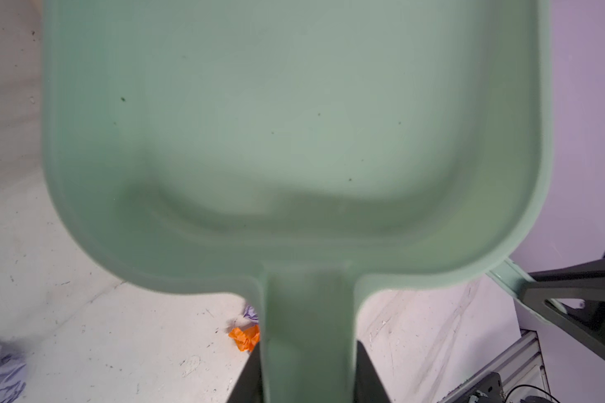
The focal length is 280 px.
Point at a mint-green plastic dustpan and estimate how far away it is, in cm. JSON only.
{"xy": [296, 140], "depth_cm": 9.8}
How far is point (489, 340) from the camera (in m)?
0.57
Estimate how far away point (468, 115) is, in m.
0.09
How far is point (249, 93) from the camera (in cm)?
9.7
